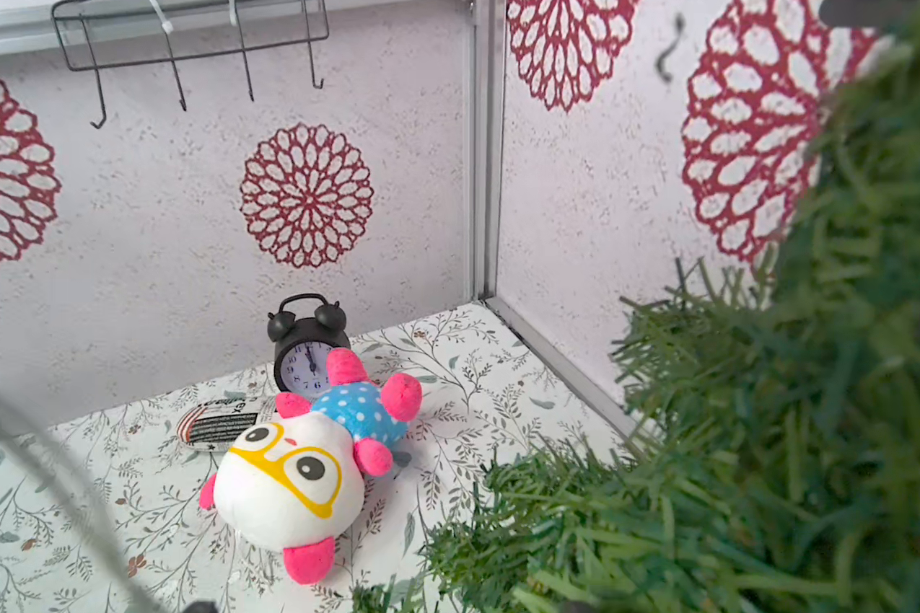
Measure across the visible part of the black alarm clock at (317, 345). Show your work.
Real size ≈ 7.9 cm
Edges: (275, 351), (348, 341)
Size in the image = √((348 − 275)² + (351 − 341)²) = 74 px
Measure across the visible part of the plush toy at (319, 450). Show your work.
Real size ≈ 18.0 cm
Edges: (255, 544), (369, 379)
Size in the image = √((369 − 255)² + (544 − 379)²) = 201 px
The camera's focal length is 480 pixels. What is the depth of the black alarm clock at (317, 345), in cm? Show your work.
Depth = focal length × real size ÷ size in the image = 480 × 7.9 ÷ 74 = 51.2 cm
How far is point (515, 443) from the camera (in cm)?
48.2
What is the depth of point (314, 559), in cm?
37.6
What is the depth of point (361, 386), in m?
0.484
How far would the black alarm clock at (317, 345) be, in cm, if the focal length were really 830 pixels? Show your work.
Depth = focal length × real size ÷ size in the image = 830 × 7.9 ÷ 74 = 88.6 cm
